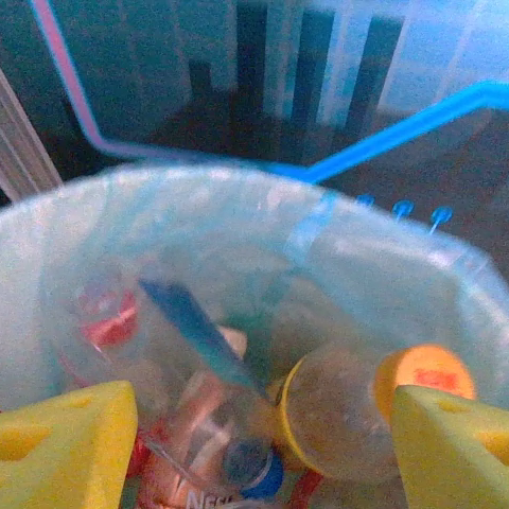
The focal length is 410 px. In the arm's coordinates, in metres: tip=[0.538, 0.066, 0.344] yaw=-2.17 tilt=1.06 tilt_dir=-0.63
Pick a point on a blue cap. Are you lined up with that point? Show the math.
Blue cap: pixel (255, 472)
Where the gripper would land, going straight down: (247, 476)
Offset right in the picture: about 0.004 m
Offset up in the picture: about 0.003 m
Picture right, in the arm's axes = (cos(yaw), sin(yaw)) = (cos(-2.17), sin(-2.17)) = (-0.564, -0.826)
Picture up, in the arm's axes = (-sin(yaw), cos(yaw)) = (0.826, -0.564)
Move = offset right * picture right + offset up * picture up = 0.004 * (-0.564, -0.826) + 0.003 * (0.826, -0.564) = (0.000, -0.005) m
Target = tip + move = (0.538, 0.066) + (0.000, -0.005) = (0.538, 0.061) m
Distance to move = sqrt(0.000^2 + (-0.005)^2) = 0.005 m
Lined up (within 0.02 m)? 0.005 < 0.02, so yes
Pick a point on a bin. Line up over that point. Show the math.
Bin: pixel (14, 286)
Where the gripper would land, going straight down: (247, 476)
Offset right in the picture: about -0.106 m
Offset up in the picture: about 0.063 m
Picture right, in the arm's axes = (cos(yaw), sin(yaw)) = (cos(-2.17), sin(-2.17)) = (-0.564, -0.826)
Picture up, in the arm's axes = (-sin(yaw), cos(yaw)) = (0.826, -0.564)
Move = offset right * picture right + offset up * picture up = -0.106 * (-0.564, -0.826) + 0.063 * (0.826, -0.564) = (0.112, 0.052) m
Target = tip + move = (0.538, 0.066) + (0.112, 0.052) = (0.650, 0.118) m
Distance to move = sqrt(0.112^2 + 0.052^2) = 0.123 m
Lined up before moving (within 0.02 m)? 0.123 >= 0.02, so no
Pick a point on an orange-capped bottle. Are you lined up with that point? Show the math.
Orange-capped bottle: pixel (343, 414)
Where the gripper would land, going straight down: (247, 476)
Offset right in the picture: about 0.041 m
Offset up in the picture: about 0.020 m
Picture right, in the arm's axes = (cos(yaw), sin(yaw)) = (cos(-2.17), sin(-2.17)) = (-0.564, -0.826)
Picture up, in the arm's axes = (-sin(yaw), cos(yaw)) = (0.826, -0.564)
Move = offset right * picture right + offset up * picture up = 0.041 * (-0.564, -0.826) + 0.020 * (0.826, -0.564) = (-0.007, -0.045) m
Target = tip + move = (0.538, 0.066) + (-0.007, -0.045) = (0.531, 0.021) m
Distance to move = sqrt((-0.007)^2 + (-0.045)^2) = 0.046 m
Lined up (within 0.02 m)? 0.046 >= 0.02, so no
